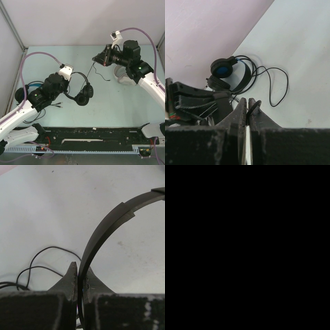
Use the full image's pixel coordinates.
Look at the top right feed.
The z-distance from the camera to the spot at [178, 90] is 251 millimetres.
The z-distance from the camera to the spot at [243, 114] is 97 millimetres.
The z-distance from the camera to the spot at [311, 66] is 498 millimetres.
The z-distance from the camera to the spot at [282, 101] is 509 millimetres.
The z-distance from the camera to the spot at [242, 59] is 707 millimetres.
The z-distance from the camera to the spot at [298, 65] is 525 millimetres.
